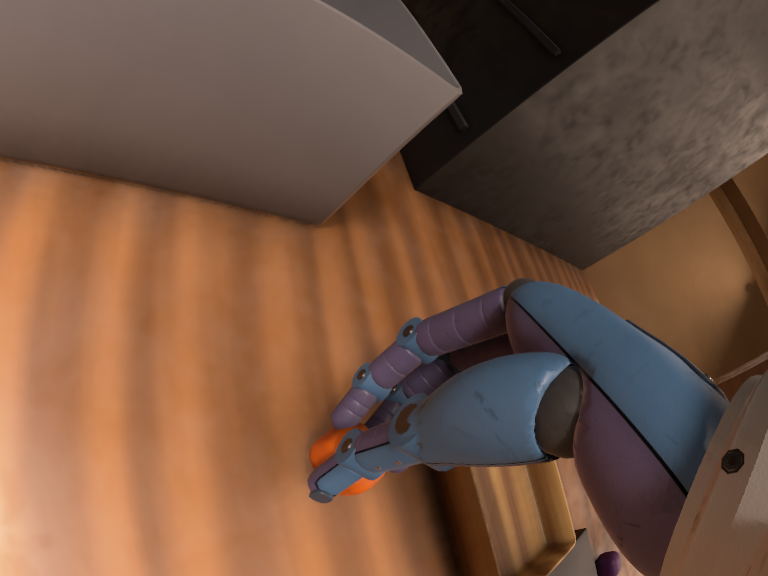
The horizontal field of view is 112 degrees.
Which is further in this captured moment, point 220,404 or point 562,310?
point 220,404

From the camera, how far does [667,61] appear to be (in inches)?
11.82

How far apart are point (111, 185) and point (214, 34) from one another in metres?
0.116

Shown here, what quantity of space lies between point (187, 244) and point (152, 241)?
0.022 m

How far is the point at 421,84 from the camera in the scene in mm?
195

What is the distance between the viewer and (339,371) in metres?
0.249

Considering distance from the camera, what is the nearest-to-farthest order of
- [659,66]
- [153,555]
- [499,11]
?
[153,555], [659,66], [499,11]

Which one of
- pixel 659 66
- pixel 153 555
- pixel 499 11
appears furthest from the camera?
pixel 499 11

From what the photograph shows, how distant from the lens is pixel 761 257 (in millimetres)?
618

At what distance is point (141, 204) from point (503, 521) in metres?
0.354

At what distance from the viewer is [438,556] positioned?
22.2 cm

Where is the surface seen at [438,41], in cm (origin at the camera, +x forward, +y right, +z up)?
(43.5, 7.1, 31.9)

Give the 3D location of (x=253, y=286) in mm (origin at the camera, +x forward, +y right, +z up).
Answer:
(234, -81, 1)

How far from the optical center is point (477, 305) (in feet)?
0.469

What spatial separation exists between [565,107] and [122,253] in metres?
0.417

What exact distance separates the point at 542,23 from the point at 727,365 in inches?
54.39

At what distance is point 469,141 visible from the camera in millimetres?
385

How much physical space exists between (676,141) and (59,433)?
71.7 centimetres

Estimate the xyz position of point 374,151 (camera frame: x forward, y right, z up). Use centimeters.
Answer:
(23.6, -0.6, 8.6)

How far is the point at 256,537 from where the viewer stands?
16.0cm

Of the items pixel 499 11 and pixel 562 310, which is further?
pixel 499 11

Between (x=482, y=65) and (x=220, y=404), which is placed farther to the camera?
(x=482, y=65)

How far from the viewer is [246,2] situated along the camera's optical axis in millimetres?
129
